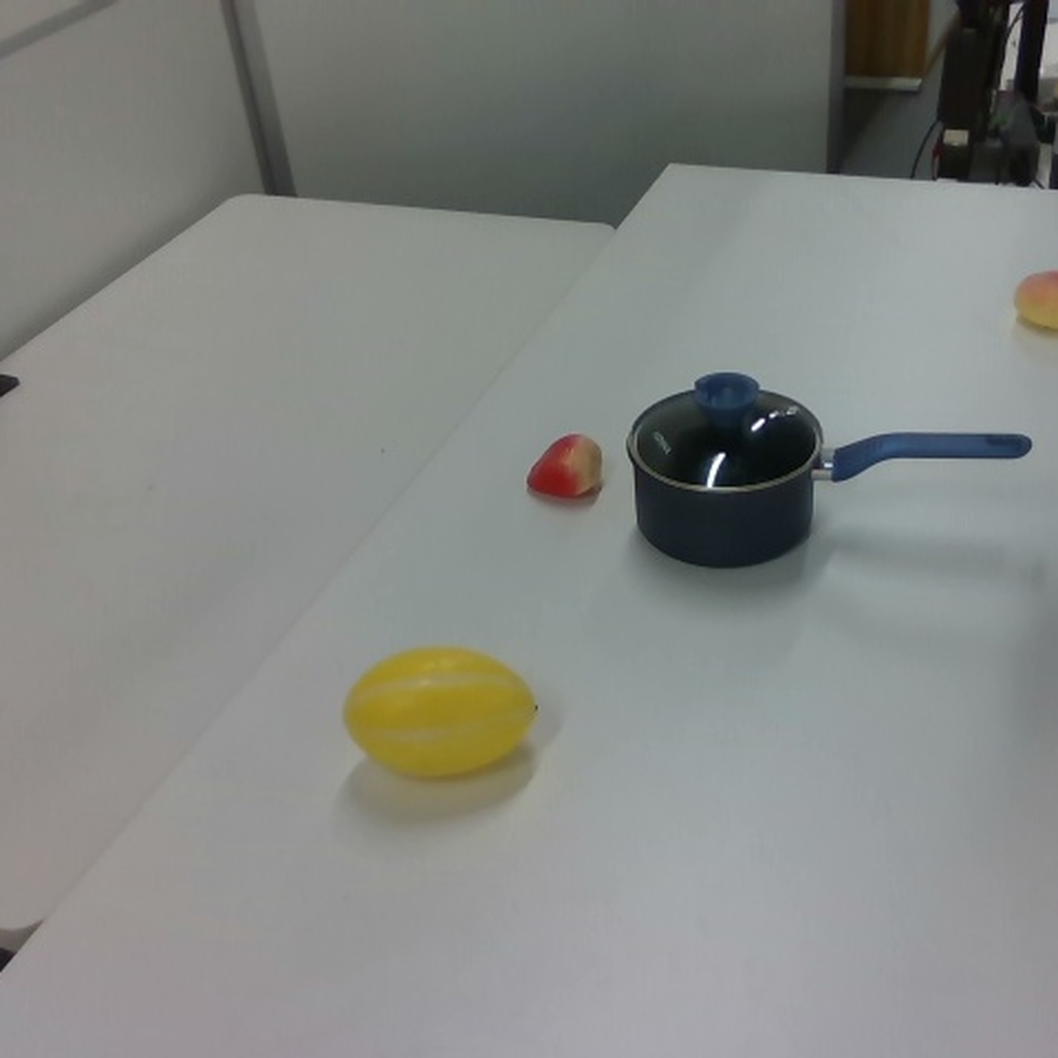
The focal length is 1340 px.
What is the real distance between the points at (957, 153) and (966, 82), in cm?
5.4
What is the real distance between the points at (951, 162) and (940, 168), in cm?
1.1
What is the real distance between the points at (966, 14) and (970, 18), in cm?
0.4
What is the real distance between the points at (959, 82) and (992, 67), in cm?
4.3
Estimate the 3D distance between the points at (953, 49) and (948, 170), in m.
0.086
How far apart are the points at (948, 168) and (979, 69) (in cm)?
7.5
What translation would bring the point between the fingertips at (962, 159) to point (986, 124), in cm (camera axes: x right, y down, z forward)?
2.5, -3.3, 2.3
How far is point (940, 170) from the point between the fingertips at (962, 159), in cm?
5.0
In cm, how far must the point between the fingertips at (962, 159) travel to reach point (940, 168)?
5.1
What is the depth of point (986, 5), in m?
0.897
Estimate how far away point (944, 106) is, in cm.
90.5
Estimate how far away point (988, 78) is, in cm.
92.1
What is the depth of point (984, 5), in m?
0.897
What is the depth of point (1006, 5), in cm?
89.7
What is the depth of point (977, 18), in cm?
90.3
